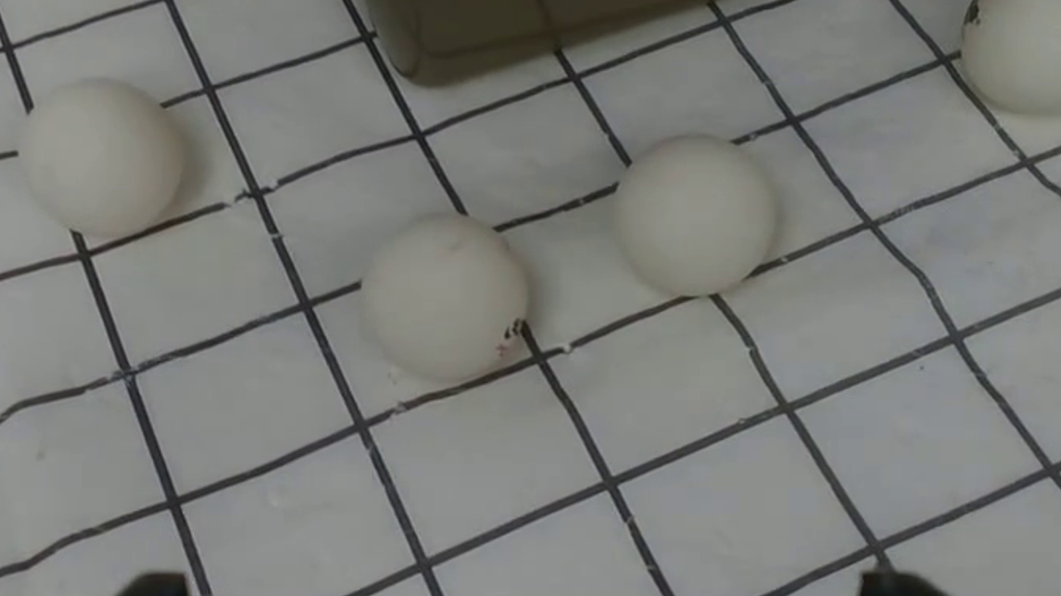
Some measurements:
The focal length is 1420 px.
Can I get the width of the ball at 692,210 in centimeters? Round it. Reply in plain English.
The real width of the ball at 692,210 is roughly 4 cm.
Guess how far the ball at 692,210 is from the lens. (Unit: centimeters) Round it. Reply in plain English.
The z-distance from the camera to the ball at 692,210 is 34 cm.
